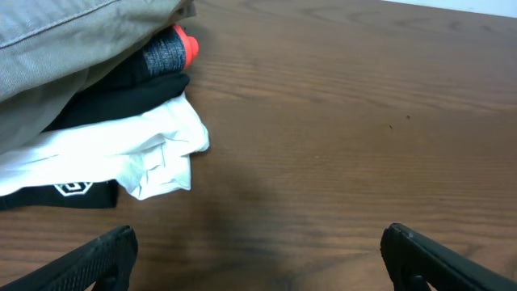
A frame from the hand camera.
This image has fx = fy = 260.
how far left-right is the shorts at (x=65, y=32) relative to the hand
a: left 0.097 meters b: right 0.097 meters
a
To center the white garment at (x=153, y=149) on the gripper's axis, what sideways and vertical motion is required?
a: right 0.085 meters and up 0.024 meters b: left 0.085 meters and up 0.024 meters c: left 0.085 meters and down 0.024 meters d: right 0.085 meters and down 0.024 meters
c
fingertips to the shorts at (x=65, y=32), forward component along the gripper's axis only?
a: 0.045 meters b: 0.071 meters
b
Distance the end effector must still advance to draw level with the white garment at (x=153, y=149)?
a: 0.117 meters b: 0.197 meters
a
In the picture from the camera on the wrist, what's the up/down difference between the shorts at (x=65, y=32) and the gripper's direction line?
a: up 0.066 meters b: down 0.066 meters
a
